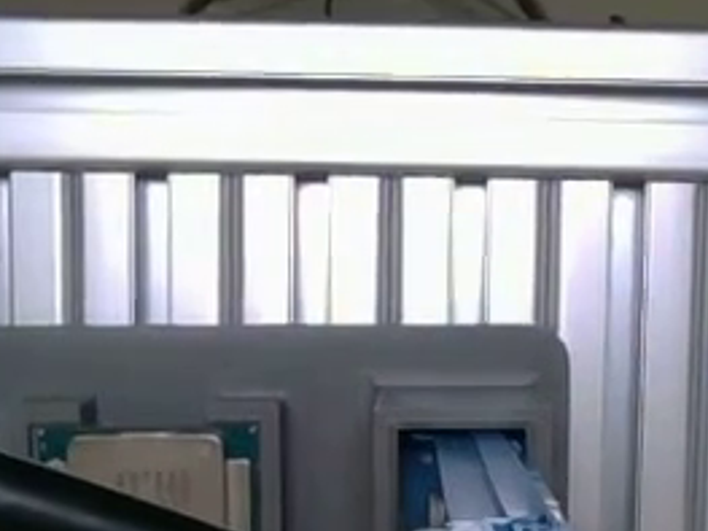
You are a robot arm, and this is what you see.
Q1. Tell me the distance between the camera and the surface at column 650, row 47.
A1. Approximately 0.269 meters

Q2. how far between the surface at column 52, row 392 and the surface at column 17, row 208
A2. Approximately 0.048 meters

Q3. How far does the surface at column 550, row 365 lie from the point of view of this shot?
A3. Approximately 0.265 meters

